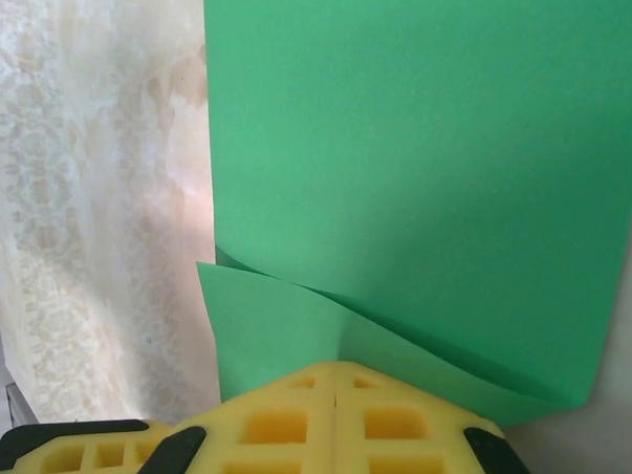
[request] Is the fingertip distance to the sheet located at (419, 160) shorter than 1 inch? (yes/no)
[reply] no
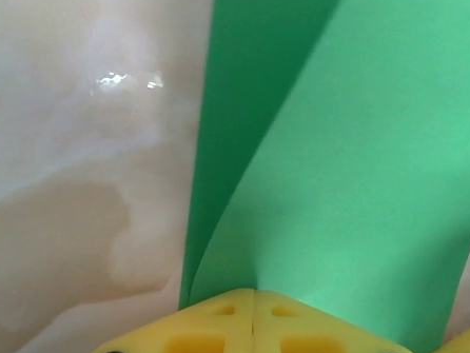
[request] Is the fingertip distance to the paper located at (394, 113) shorter than 3 inches? (yes/no)
[reply] yes
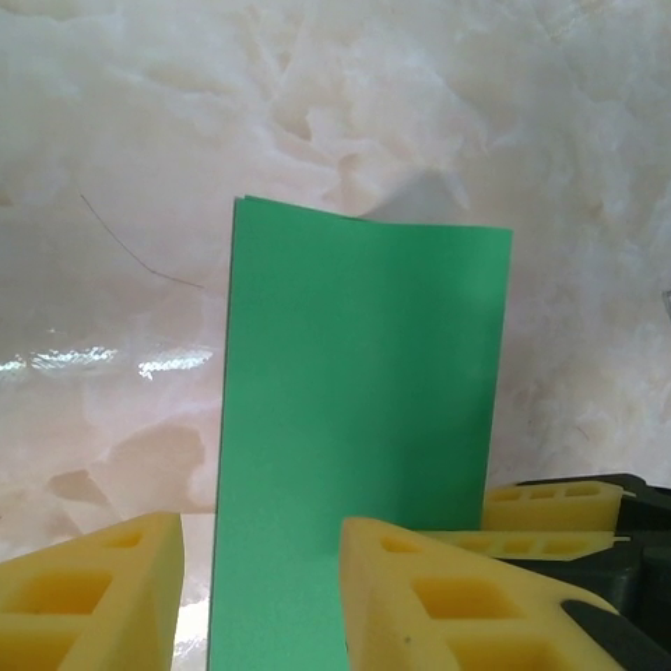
[request] Is the fingertip distance to the green paper located at (359, 420) shorter than 7 inches? (yes/no)
[reply] yes
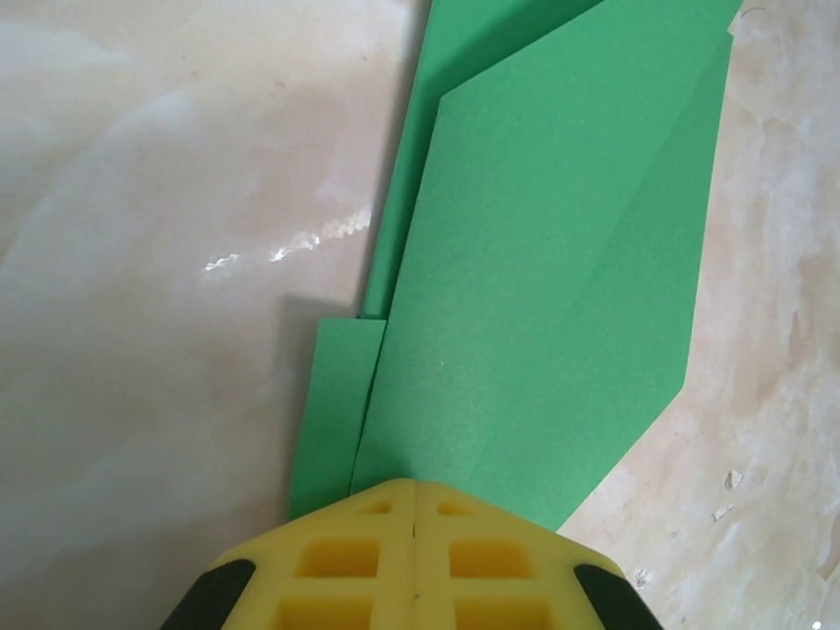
[request] Is the fingertip distance to the paper located at (551, 251) shorter than 4 inches? (yes/no)
[reply] yes
